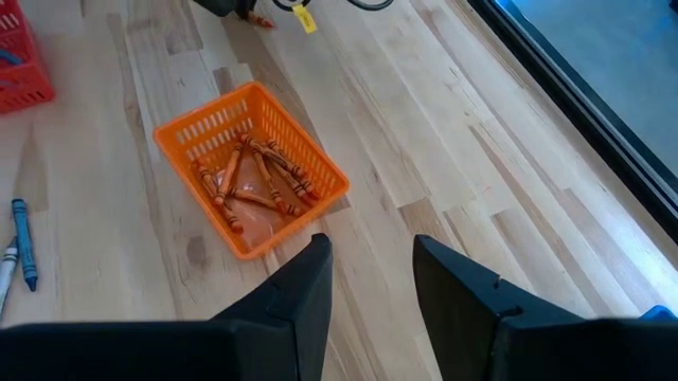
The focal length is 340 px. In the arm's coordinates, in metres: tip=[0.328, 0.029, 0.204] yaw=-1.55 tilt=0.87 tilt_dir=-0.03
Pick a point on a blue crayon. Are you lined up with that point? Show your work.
Blue crayon: pixel (19, 211)
Going straight down, the gripper lands at: (341, 331)
Error right in the image ≈ -0.296 m
Error up in the image ≈ 0.095 m
Image right, in the arm's axes = (cos(yaw), sin(yaw)) = (cos(-1.55), sin(-1.55)) = (0.021, -1.000)
Image up, in the arm's axes = (-sin(yaw), cos(yaw)) = (1.000, 0.021)
Move = error right × image right + error up × image up = -0.296 × (0.021, -1.000) + 0.095 × (1.000, 0.021) = (0.089, 0.298) m
New position = tip + move = (0.328, 0.029) + (0.089, 0.298) = (0.417, 0.327) m
Length of the move = √(0.089² + 0.298²) = 0.311 m
Lined up (within 0.02 m)? 0.311 ≥ 0.02, so no
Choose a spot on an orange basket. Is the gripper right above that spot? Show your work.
Orange basket: pixel (198, 137)
Going straight down, the gripper lands at: (341, 331)
Error right in the image ≈ -0.145 m
Error up in the image ≈ 0.173 m
Image right, in the arm's axes = (cos(yaw), sin(yaw)) = (cos(-1.55), sin(-1.55)) = (0.021, -1.000)
Image up, in the arm's axes = (-sin(yaw), cos(yaw)) = (1.000, 0.021)
Move = error right × image right + error up × image up = -0.145 × (0.021, -1.000) + 0.173 × (1.000, 0.021) = (0.170, 0.149) m
New position = tip + move = (0.328, 0.029) + (0.170, 0.149) = (0.498, 0.178) m
Length of the move = √(0.170² + 0.149²) = 0.226 m
Lined up (within 0.02 m)? 0.226 ≥ 0.02, so no
